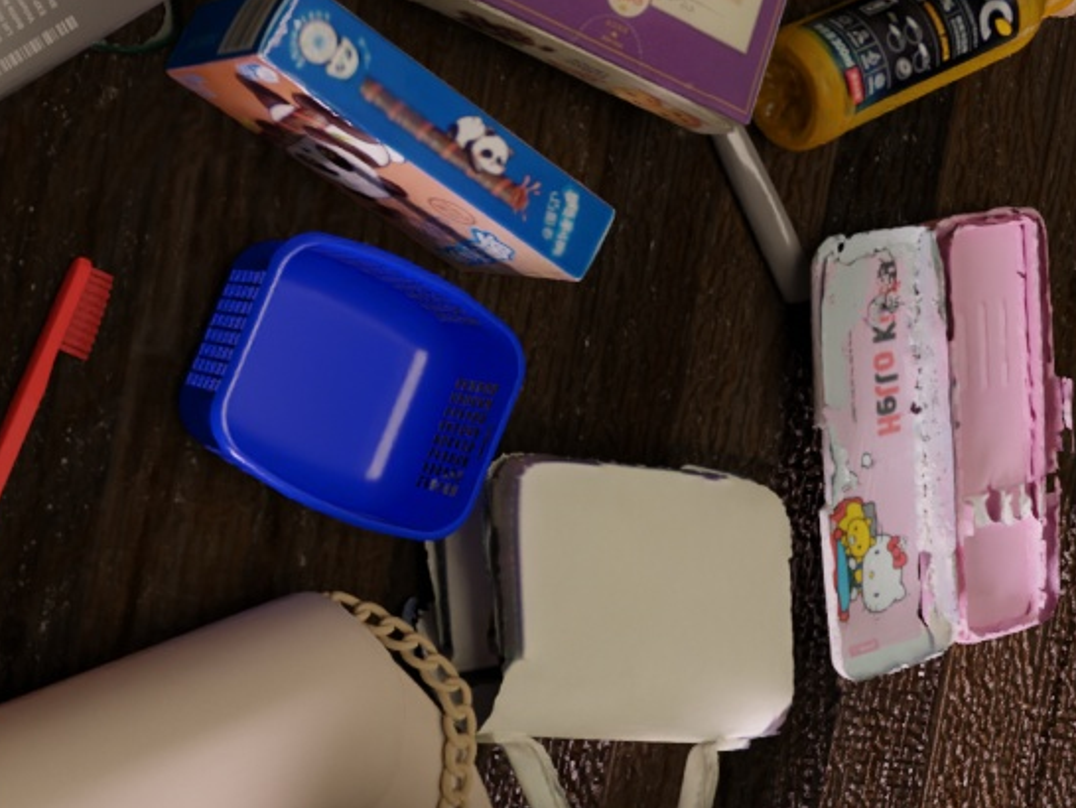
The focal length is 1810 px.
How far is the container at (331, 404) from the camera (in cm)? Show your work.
Endpoints: (205, 328), (497, 450)
True span ≈ 11.9 cm
Span in the image = √((497 - 205)² + (450 - 328)²) = 316 px
Distance from the camera = focal length · true span / span in the image = 1810 · 11.9 / 316 = 68.2 cm
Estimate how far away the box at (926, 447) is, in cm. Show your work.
Endpoints: (902, 227), (920, 664)
True span ≈ 20.0 cm
Span in the image = √((920 - 902)² + (664 - 227)²) = 437 px
Distance from the camera = focal length · true span / span in the image = 1810 · 20.0 / 437 = 82.8 cm
